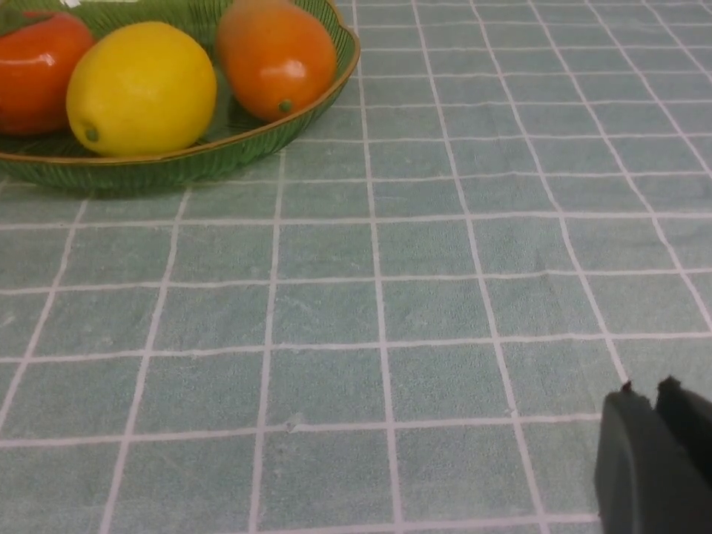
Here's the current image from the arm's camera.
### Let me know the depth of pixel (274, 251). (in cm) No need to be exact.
33 cm

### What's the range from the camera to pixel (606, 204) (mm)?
355 mm

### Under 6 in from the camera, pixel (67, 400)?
no

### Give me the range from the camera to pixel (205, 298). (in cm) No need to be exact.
30 cm

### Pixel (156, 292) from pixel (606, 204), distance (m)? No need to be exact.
0.23 m

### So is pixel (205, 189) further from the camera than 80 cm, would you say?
no

